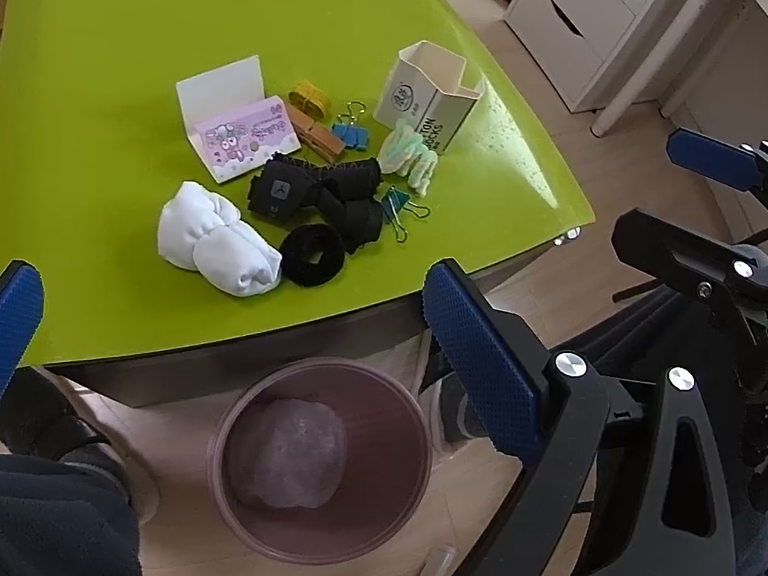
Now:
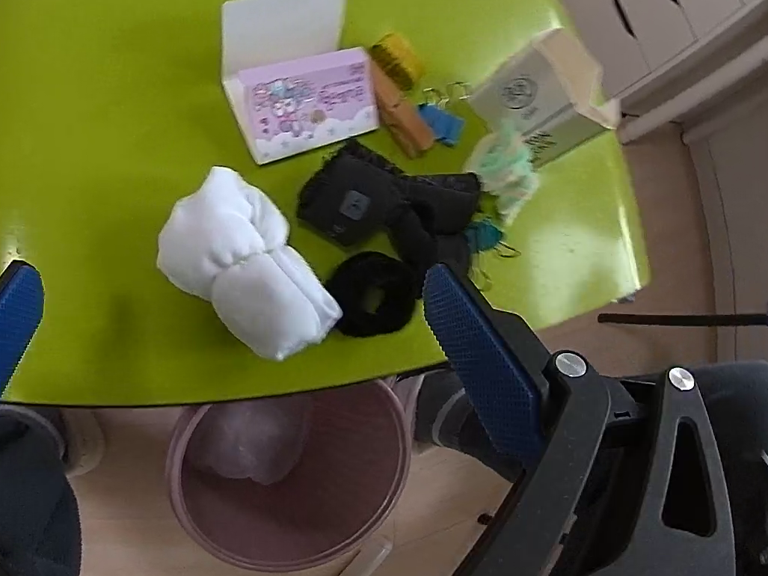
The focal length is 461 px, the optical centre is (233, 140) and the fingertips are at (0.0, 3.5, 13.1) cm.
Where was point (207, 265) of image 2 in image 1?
[187, 238]
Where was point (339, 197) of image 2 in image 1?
[269, 186]
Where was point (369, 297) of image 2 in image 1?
[310, 254]
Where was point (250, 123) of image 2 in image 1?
[208, 158]
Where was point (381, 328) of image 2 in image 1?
[323, 277]
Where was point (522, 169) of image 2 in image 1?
[416, 149]
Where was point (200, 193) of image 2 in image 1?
[177, 197]
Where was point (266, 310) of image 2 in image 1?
[226, 255]
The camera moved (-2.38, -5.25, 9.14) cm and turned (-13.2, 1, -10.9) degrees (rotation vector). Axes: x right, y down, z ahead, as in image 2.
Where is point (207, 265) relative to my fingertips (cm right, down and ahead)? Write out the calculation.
Match in image 1: (187, 238)
Lens distortion: small
With the camera's turn undone = (187, 238) rotated by (13.2, -1, 10.9) degrees = (172, 120)
Shift in y = 120 - 265 = -145 px
Pixels from centre = 120 - 140 = -20 px
Depth = (focal length · move down - pixels from centre · move ahead) / shift = (461 · (-5.25) - (-20) · 9.14) / (-145) = (-2420.25 - (-182.8)) / (-145) = -2237.45 / (-145) = 15.4 cm
Right of the camera = (x - centre x) · depth / focal length = (207 - 233) · 15.4 / 461 = -0.9 cm
Down from the camera = (y - centre y) · depth / focal length = (265 - 140) · 15.4 / 461 = 4.2 cm
Offset = (right, down, depth) - fingertips = (-0.9, 4.2, 15.4) - (0.0, 3.5, 13.1) = (-0.9, 0.7, 2.3) cm
Is that point where the fingertips would close? no
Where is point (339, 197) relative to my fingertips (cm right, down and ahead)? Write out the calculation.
Match in image 1: (269, 186)
Lens distortion: small
With the camera's turn undone = (269, 186) rotated by (13.2, -1, 10.9) degrees = (262, 85)
Shift in y = 85 - 197 = -112 px
Pixels from centre = 85 - 140 = -55 px
Depth = (focal length · move down - pixels from centre · move ahead) / shift = (461 · (-5.25) - (-55) · 9.14) / (-112) = (-2420.25 - (-502.7)) / (-112) = -1917.55 / (-112) = 17.1 cm
Right of the camera = (x - centre x) · depth / focal length = (339 - 233) · 17.1 / 461 = 3.9 cm
Down from the camera = (y - centre y) · depth / focal length = (197 - 140) · 17.1 / 461 = 2.1 cm
Offset = (right, down, depth) - fingertips = (3.9, 2.1, 17.1) - (0.0, 3.5, 13.1) = (3.9, -1.4, 4.0) cm
Is that point where the fingertips would close? no
